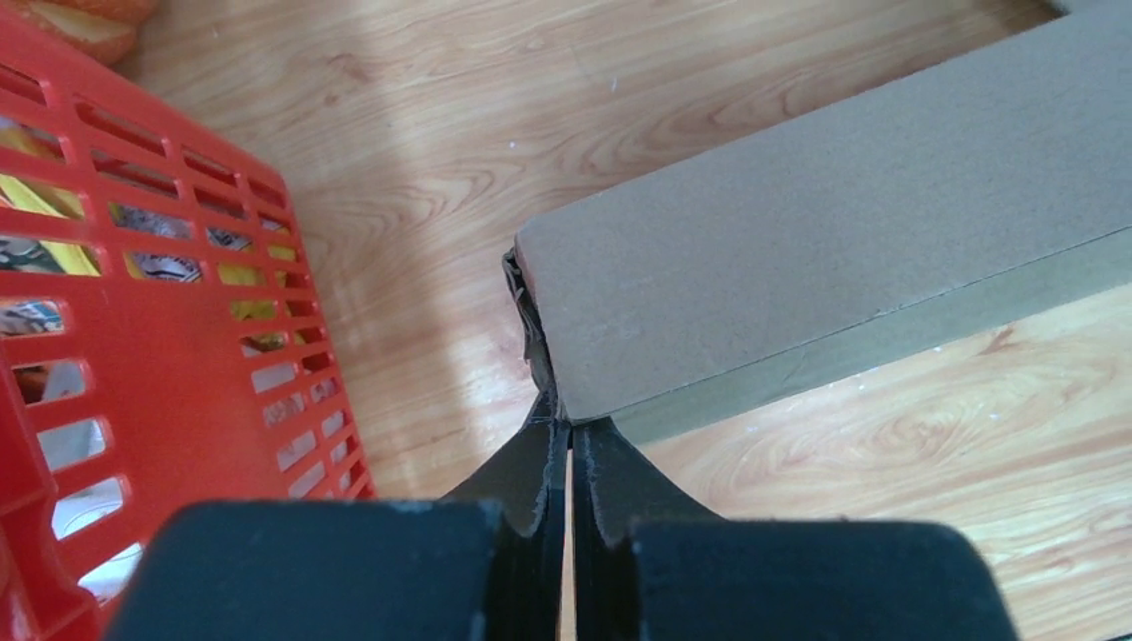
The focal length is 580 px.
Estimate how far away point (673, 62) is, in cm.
31.4
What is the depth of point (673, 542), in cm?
3.2
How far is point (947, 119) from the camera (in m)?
0.14
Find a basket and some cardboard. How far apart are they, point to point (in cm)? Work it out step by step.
Basket: at (175, 406), depth ≈ 17.3 cm
Cardboard: at (913, 217), depth ≈ 13.7 cm
Offset in the image plane ≈ 20.8 cm
Depth offset = 17.3 − 13.7 = 3.6 cm
Total distance = √(offset in the image plane² + depth offset²) = √(20.8² + 3.6²) = 21.1 cm
